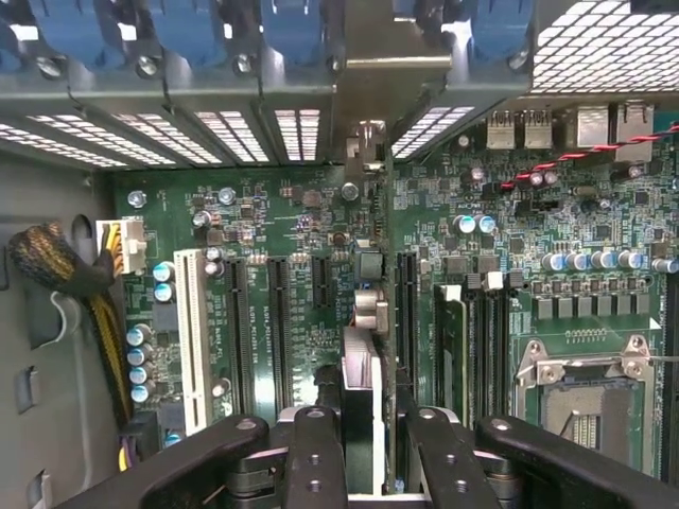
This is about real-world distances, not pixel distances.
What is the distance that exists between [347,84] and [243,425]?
3.33 inches

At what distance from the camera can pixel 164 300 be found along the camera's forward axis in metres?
0.193

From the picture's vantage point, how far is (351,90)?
0.099m

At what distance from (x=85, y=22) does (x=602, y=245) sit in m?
0.231

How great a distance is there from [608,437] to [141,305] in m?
0.249

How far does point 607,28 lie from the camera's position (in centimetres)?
11.3

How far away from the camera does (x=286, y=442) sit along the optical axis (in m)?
0.102

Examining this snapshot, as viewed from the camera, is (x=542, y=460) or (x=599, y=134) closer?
(x=542, y=460)

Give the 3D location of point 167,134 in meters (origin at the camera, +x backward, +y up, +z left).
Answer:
(-0.128, 0.039, 0.053)

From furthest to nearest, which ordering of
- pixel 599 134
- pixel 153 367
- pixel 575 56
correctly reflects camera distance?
pixel 153 367 > pixel 599 134 > pixel 575 56

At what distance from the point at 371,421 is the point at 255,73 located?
0.095 m

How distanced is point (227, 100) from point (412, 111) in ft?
0.167

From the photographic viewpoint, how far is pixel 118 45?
0.083m

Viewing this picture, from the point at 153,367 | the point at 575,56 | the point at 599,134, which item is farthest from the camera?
the point at 153,367

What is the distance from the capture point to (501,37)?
3.28 inches

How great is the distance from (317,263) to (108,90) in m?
0.120

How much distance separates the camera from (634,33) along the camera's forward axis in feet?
0.379

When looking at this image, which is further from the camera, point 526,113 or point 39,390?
point 526,113

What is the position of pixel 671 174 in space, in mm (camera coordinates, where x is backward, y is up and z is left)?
(-213, 44, -172)

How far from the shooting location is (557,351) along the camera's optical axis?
0.215 metres

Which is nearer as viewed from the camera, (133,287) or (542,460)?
(542,460)

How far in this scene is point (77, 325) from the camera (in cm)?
16.0

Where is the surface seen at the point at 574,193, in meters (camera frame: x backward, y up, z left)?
(-0.209, 0.033, -0.119)
